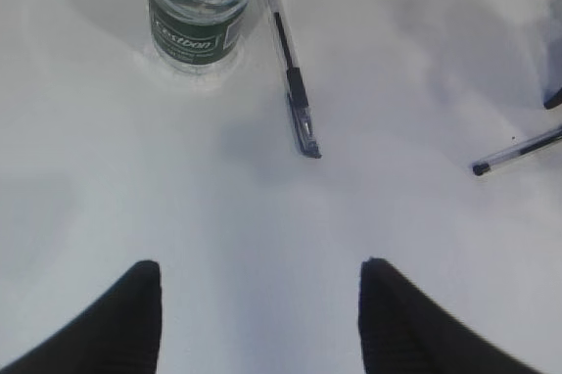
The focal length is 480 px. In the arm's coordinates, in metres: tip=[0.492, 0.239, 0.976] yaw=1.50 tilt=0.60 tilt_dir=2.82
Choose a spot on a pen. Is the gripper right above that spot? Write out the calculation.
Pen: at (297, 95)
Spot straight below the gripper: (206, 278)
Gap right in the image: about 0.061 m
Gap up in the image: about 0.128 m
Image right, in the arm's axes = (cos(yaw), sin(yaw)) = (cos(1.50), sin(1.50)) = (0.071, 0.997)
Image up, in the arm's axes = (-sin(yaw), cos(yaw)) = (-0.997, 0.071)
Move = gap right * image right + gap up * image up = 0.061 * (0.071, 0.997) + 0.128 * (-0.997, 0.071) = (-0.123, 0.070) m
Target = tip + move = (0.492, 0.239) + (-0.123, 0.070) = (0.369, 0.309) m
Length of the move = sqrt((-0.123)^2 + 0.070^2) = 0.142 m
Lined up (within 0.02 m)? 0.142 >= 0.02, so no
